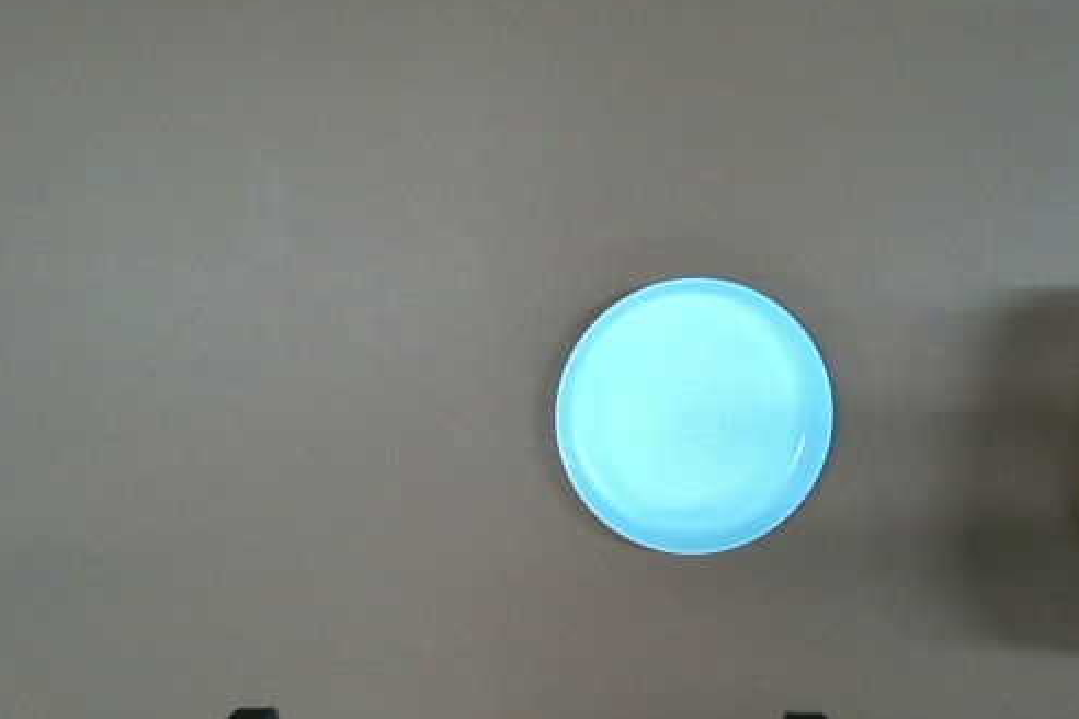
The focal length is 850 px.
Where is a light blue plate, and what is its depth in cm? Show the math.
Pixel: (696, 408)
Edge pixels: (558, 416), (832, 416)
Span in pixels = 832 - 558 = 274 px
Physical span: about 18.5 cm
Distance = focal length * physical span / span in pixels = 850 * 18.5 / 274 = 57.4 cm
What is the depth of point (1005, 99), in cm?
56.8
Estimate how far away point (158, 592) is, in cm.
60.1
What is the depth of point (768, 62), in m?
0.565
